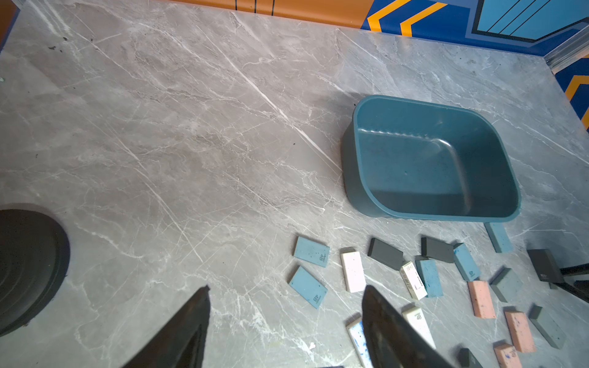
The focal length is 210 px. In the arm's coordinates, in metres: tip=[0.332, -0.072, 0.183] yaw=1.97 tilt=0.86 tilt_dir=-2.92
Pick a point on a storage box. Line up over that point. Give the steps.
Storage box: pixel (413, 165)
Where the gripper would land: (260, 279)
Error right in the image ≈ 0.246 m
Error up in the image ≈ 0.160 m
Image right, in the arm's axes = (cos(yaw), sin(yaw)) = (cos(1.97), sin(1.97)) = (-0.389, 0.921)
Image up, in the arm's axes = (-sin(yaw), cos(yaw)) = (-0.921, -0.389)
Move = error right × image right + error up × image up = 0.246 × (-0.389, 0.921) + 0.160 × (-0.921, -0.389) = (-0.243, 0.164) m
New position = tip + move = (0.332, -0.072) + (-0.243, 0.164) = (0.089, 0.092) m
Length of the move = √((-0.243)² + 0.164²) = 0.293 m
Already lined up (within 0.02 m)? 0.293 ≥ 0.02, so no
